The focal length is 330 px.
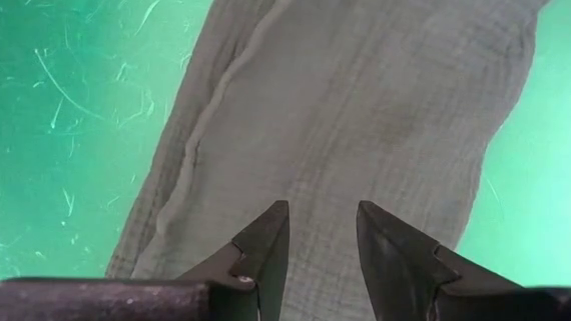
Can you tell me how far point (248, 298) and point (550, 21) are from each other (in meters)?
0.25

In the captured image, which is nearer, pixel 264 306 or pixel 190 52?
pixel 264 306

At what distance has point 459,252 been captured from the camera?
0.628 ft

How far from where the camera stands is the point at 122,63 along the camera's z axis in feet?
0.69

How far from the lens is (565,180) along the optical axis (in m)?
0.19

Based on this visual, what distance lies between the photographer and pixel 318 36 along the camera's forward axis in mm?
192

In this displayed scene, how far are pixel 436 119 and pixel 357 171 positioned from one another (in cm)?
5.3

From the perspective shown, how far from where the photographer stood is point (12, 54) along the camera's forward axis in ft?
0.70

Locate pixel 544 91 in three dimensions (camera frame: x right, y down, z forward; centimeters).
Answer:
(15.8, -4.2, 19.7)

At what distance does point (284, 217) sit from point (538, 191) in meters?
0.18

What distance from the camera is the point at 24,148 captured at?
0.687 feet

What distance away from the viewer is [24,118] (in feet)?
0.69

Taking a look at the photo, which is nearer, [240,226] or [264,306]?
[264,306]

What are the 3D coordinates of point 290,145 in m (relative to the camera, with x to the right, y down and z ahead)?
(0.003, -0.009, 0.187)

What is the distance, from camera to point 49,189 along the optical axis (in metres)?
0.21

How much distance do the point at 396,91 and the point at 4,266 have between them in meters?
0.27

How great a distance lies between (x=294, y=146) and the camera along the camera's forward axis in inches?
7.34

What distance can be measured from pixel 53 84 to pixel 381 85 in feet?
0.69

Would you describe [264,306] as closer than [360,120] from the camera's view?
Yes

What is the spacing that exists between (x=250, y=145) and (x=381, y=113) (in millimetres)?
76

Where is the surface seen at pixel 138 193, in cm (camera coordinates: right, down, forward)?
(-9.0, 2.0, 19.7)
